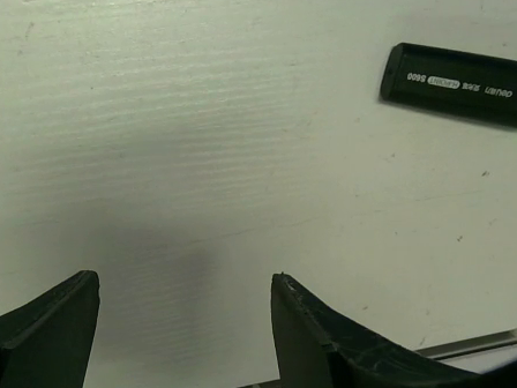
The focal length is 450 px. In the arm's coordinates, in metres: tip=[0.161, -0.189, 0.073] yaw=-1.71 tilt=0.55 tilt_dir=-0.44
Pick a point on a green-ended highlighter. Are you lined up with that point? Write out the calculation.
Green-ended highlighter: at (501, 91)
Spot straight below the gripper: (163, 219)
Error right in the image ≈ 0.144 m
Error up in the image ≈ 0.055 m
Image right, in the arm's axes = (cos(yaw), sin(yaw)) = (cos(-1.71), sin(-1.71)) = (-0.139, -0.990)
Image up, in the arm's axes = (-sin(yaw), cos(yaw)) = (0.990, -0.139)
Move = error right × image right + error up × image up = 0.144 × (-0.139, -0.990) + 0.055 × (0.990, -0.139) = (0.034, -0.150) m
Goal = tip + move = (0.161, -0.189) + (0.034, -0.150) = (0.195, -0.339) m
Distance to move = √(0.034² + (-0.150)²) = 0.154 m
Lined up (within 0.02 m)? 0.154 ≥ 0.02, so no
